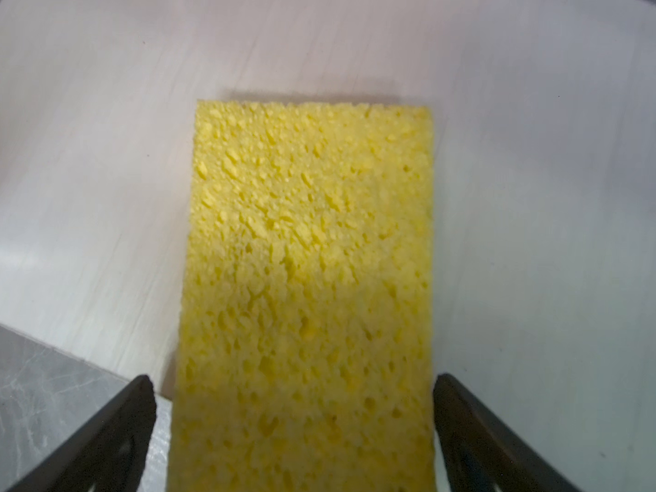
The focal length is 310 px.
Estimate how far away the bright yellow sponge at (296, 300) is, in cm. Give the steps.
Actual size ≈ 7.2 cm
Opposite edges: (182, 300), (430, 300)
Size in the image = 430 - 182 = 248 px
Depth = focal length × actual size / size in the image = 310 × 7.2 / 248 = 9.0 cm
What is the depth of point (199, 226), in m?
0.094
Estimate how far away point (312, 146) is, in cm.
10.0
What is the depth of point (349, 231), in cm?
9.4
